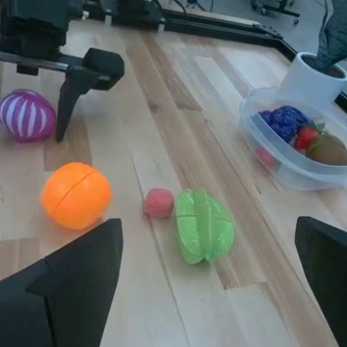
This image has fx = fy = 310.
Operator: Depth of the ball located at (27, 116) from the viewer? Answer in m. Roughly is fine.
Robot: Relative to the camera, the ball located at (27, 116) sits at a depth of 0.29 m.
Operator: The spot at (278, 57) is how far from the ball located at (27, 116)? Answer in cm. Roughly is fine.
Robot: A string stretched from the ball located at (27, 116) to the spot at (278, 57) would measure 60 cm.
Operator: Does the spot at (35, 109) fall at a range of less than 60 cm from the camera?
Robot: Yes
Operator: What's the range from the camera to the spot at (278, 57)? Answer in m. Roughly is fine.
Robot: In this image, the depth of the spot at (278, 57) is roughly 0.72 m.
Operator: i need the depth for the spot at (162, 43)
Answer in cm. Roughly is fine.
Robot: The range from the camera to the spot at (162, 43) is 59 cm.
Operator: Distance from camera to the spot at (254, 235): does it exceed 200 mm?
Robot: Yes
